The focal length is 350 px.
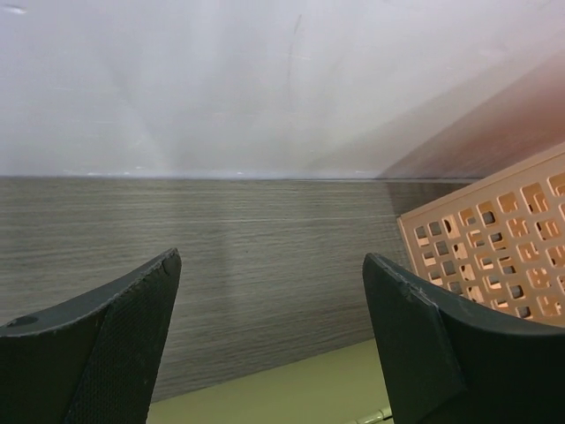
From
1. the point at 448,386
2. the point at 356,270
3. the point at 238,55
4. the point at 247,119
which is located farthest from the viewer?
the point at 356,270

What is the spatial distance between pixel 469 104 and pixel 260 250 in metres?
0.22

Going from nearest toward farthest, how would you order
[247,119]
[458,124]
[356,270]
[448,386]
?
[448,386] → [247,119] → [458,124] → [356,270]

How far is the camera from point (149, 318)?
0.11 metres

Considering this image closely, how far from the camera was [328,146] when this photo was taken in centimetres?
31.3

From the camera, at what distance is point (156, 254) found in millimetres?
297

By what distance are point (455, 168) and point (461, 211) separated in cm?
13.3

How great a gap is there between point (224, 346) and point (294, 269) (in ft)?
0.31

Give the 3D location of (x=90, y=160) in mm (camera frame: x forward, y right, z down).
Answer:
(273, -153, -43)

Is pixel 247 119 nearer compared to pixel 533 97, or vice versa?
pixel 247 119

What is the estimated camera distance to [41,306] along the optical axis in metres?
0.26

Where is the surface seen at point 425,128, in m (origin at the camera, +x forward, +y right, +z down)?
(0.311, 0.128, -0.077)

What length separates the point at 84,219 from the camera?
286 millimetres

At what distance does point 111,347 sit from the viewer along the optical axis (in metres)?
0.08

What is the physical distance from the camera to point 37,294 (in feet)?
0.85

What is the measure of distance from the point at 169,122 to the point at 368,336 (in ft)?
0.87

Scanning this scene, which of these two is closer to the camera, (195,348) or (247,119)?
(247,119)

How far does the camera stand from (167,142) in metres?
0.27

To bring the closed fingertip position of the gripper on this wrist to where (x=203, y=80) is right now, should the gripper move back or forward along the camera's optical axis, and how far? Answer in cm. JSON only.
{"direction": "forward", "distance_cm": 5.6}

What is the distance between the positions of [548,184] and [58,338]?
0.988ft

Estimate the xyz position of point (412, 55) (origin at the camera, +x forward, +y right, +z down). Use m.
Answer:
(0.210, 0.079, -0.097)

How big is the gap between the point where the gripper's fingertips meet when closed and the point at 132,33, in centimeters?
12.6

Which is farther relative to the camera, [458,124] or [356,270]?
[356,270]

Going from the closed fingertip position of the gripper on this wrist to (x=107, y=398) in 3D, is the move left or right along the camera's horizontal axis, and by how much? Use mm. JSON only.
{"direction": "left", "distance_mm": 39}

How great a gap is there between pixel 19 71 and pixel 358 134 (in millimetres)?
237

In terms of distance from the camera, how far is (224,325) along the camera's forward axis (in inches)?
11.75

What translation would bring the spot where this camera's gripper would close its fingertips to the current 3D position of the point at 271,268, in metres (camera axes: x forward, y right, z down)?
(0.178, -0.008, 0.033)
